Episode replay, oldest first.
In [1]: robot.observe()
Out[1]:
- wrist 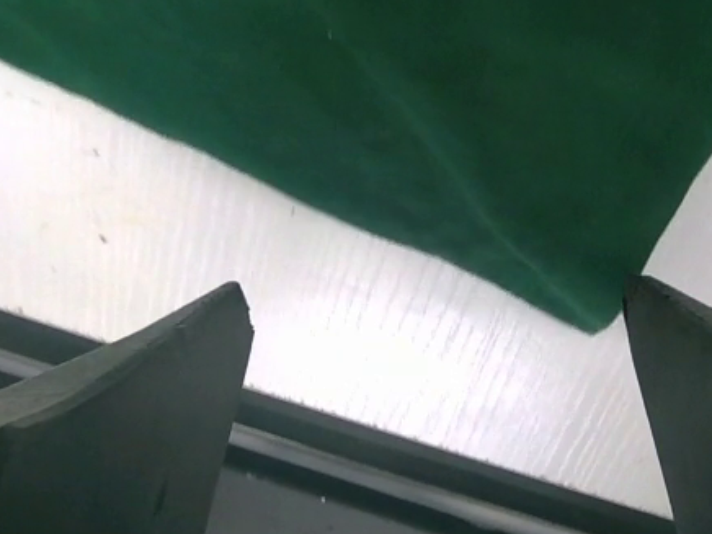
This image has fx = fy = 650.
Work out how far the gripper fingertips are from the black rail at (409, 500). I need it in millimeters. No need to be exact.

125 mm.

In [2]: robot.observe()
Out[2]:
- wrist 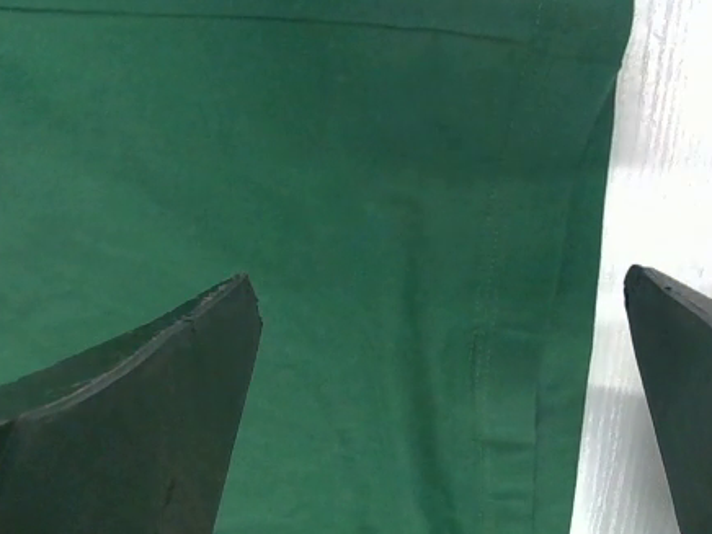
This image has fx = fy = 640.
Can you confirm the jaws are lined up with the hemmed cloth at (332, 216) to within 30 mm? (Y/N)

N.

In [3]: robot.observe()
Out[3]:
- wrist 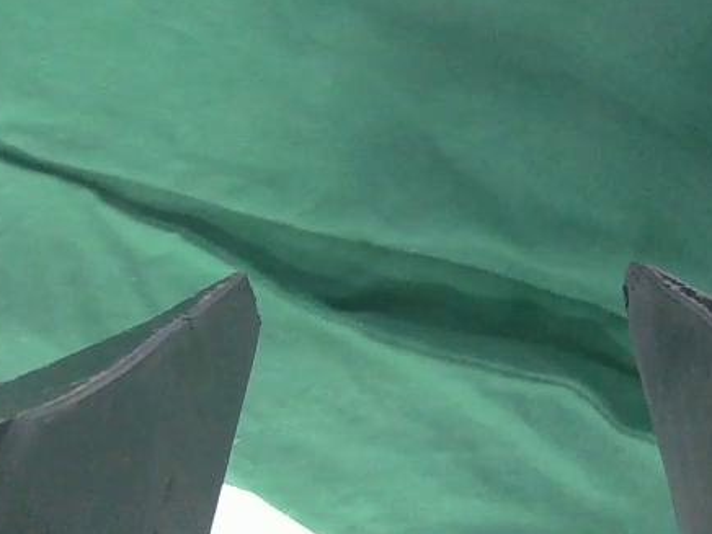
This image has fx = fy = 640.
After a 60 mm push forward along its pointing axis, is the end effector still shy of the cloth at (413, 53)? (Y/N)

Y.

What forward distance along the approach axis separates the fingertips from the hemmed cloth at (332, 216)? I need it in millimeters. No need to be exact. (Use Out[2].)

46 mm.

